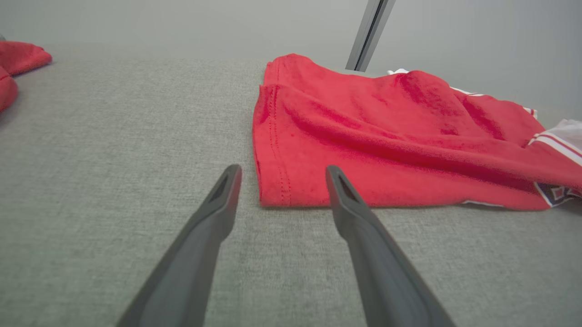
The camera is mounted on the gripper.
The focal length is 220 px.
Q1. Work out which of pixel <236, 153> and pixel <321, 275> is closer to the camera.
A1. pixel <321, 275>

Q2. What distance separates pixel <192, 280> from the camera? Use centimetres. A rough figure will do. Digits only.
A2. 6

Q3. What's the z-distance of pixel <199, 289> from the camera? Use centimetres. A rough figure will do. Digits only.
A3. 6

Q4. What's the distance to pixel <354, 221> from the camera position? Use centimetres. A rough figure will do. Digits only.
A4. 7

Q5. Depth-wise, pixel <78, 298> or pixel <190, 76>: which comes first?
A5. pixel <78, 298>

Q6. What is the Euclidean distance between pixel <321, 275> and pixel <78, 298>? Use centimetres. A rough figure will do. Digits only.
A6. 11

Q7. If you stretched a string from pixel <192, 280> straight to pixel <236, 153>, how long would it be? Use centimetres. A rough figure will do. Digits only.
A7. 11

